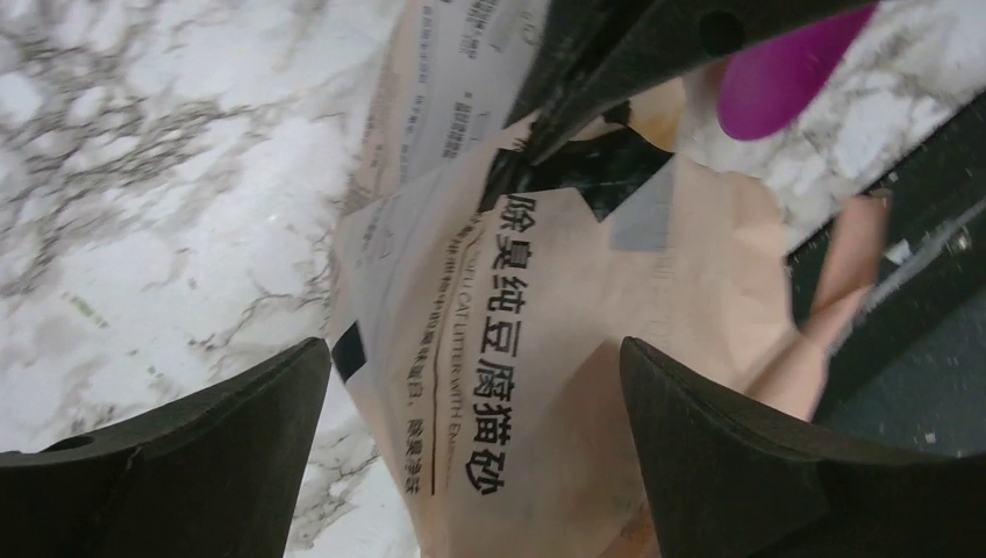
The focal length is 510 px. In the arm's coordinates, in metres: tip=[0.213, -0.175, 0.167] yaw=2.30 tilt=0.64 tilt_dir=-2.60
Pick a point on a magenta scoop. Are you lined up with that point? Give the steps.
Magenta scoop: pixel (778, 72)
Where the gripper would land if lowered straight down: (473, 348)
Offset right in the picture ≈ 0.175 m
Offset up in the picture ≈ 0.098 m
Picture right, in the arm's axes = (cos(yaw), sin(yaw)) = (cos(2.30), sin(2.30)) = (-0.666, 0.746)
Picture up, in the arm's axes = (-sin(yaw), cos(yaw)) = (-0.746, -0.666)
Move = offset right · picture right + offset up · picture up = 0.175 · (-0.666, 0.746) + 0.098 · (-0.746, -0.666) = (-0.190, 0.065) m
New position = tip + move = (0.213, -0.175) + (-0.190, 0.065) = (0.023, -0.110) m
Length of the move = √((-0.190)² + 0.065²) = 0.201 m
Lined up (within 0.02 m)? 0.201 ≥ 0.02, so no
